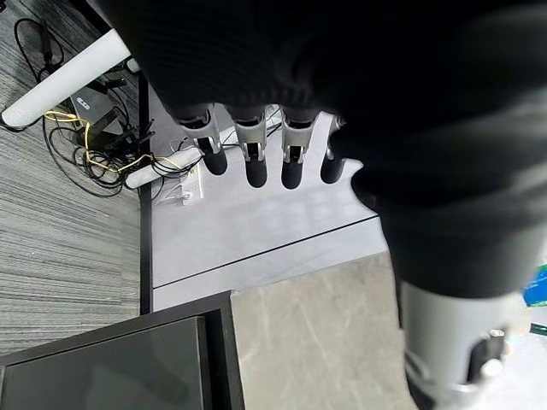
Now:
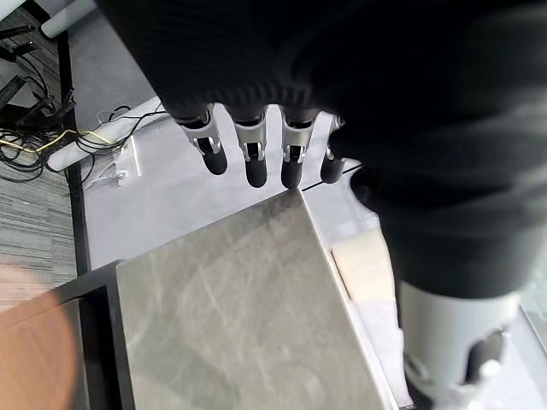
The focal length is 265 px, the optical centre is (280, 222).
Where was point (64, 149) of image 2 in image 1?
[141, 171]
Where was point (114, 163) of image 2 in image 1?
[180, 185]
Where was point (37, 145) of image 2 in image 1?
[118, 166]
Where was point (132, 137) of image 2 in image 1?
[198, 164]
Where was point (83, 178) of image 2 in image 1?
[153, 196]
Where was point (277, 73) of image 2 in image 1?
on the gripper
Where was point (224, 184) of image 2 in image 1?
[276, 211]
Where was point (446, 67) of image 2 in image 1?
on the gripper
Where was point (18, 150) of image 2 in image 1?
[104, 170]
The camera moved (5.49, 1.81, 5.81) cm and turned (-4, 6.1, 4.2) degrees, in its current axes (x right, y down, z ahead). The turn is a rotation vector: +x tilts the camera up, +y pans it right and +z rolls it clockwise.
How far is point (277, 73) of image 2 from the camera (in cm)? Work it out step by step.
In image 1: it moves with the camera, so can't triangulate
Depth by eye ≈ 6.8 cm
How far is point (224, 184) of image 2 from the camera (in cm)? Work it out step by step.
In image 1: (276, 211)
Lens distortion: small
With the camera's turn undone = (276, 211) rotated by (4, -6.1, -4.2) degrees = (246, 194)
Shift in x = 246 - 224 = 22 px
Pixels from centre = 246 - 280 = -34 px
Depth = (focal length × move right - pixels from centre × move ahead) / shift = (265 × 5.49 - (-34) × 5.81) / 22 = (1454.85 - (-197.54)) / 22 = 1652.39 / 22 = 75.1 cm
